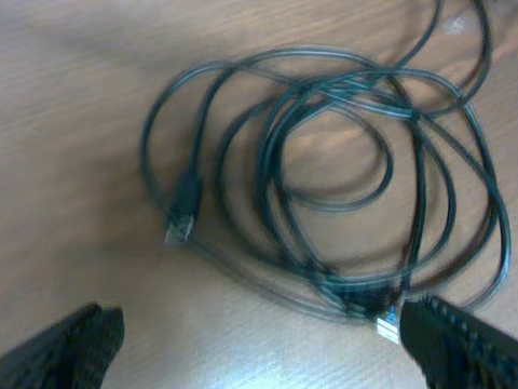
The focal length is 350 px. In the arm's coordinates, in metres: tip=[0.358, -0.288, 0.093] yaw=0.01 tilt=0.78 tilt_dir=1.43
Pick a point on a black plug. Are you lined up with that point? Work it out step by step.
Black plug: at (185, 210)
Spot straight below the gripper: (231, 313)
Gap right in the picture ≈ -0.027 m
Gap up in the picture ≈ 0.055 m
Picture right, in the arm's axes = (cos(yaw), sin(yaw)) = (cos(0.01), sin(0.01)) = (1.000, 0.010)
Picture up, in the arm's axes = (-sin(yaw), cos(yaw)) = (-0.010, 1.000)
Move = gap right * picture right + gap up * picture up = -0.027 * (1.000, 0.010) + 0.055 * (-0.010, 1.000) = (-0.028, 0.055) m
Goal = tip + move = (0.358, -0.288) + (-0.028, 0.055) = (0.330, -0.233) m
Length of the move = sqrt((-0.028)^2 + 0.055^2) = 0.062 m
Lined up (within 0.02 m)? 0.062 >= 0.02, so no
